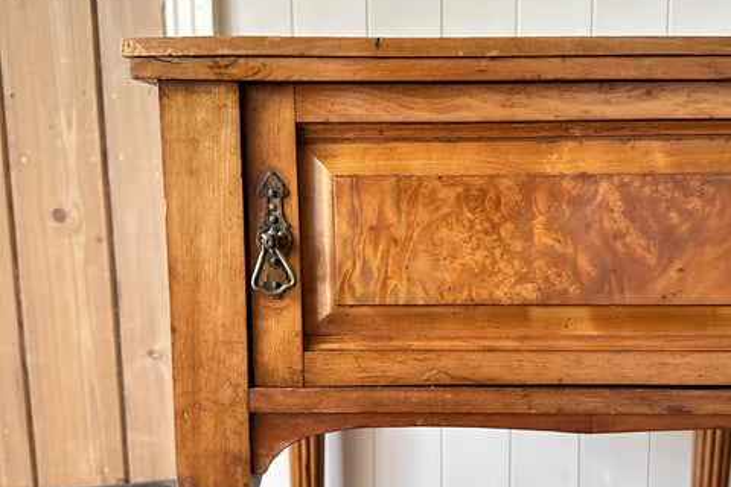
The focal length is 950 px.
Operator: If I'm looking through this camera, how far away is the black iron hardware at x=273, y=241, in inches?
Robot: 21.9 in
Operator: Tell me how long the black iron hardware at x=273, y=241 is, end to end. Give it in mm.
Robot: 75 mm
